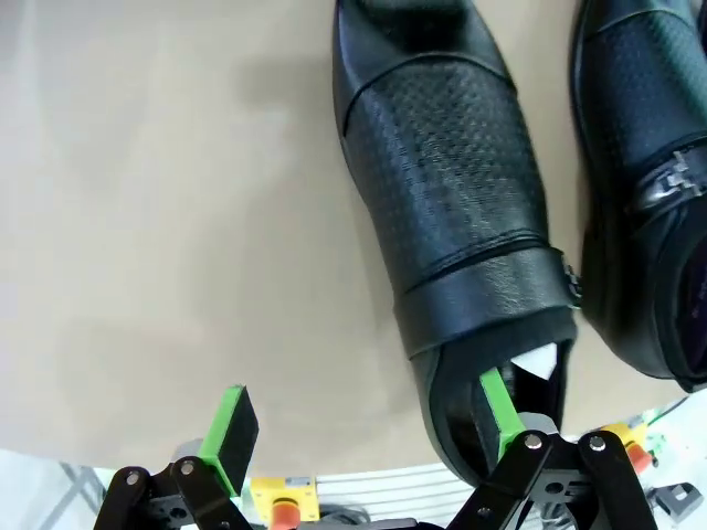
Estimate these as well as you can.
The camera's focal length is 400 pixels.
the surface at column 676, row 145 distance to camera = 13.8 cm
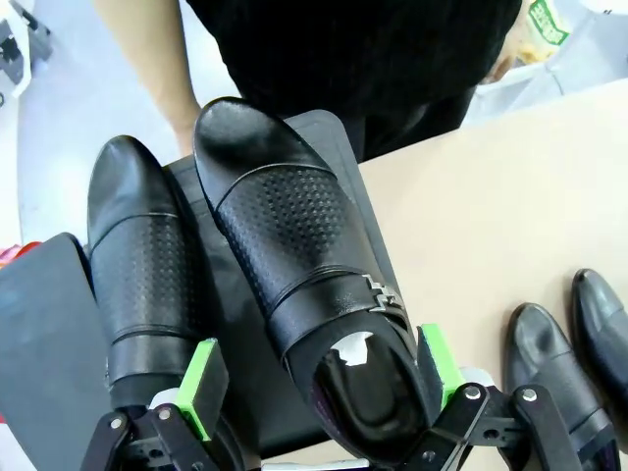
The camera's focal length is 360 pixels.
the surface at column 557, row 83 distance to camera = 134.0 cm
